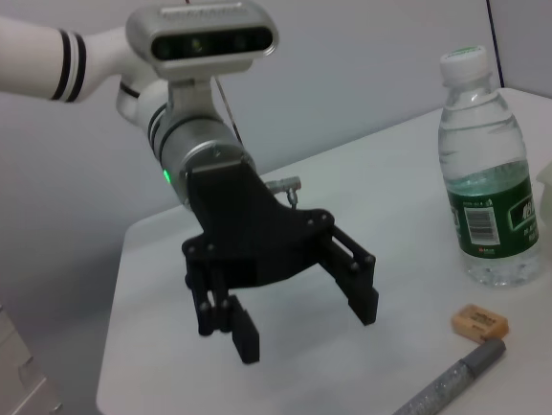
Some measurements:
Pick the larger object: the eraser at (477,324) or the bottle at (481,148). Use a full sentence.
In actual size, the bigger of the bottle at (481,148) and the eraser at (477,324) is the bottle.
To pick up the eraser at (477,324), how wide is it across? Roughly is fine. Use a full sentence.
The span of the eraser at (477,324) from edge to edge is 24 millimetres.
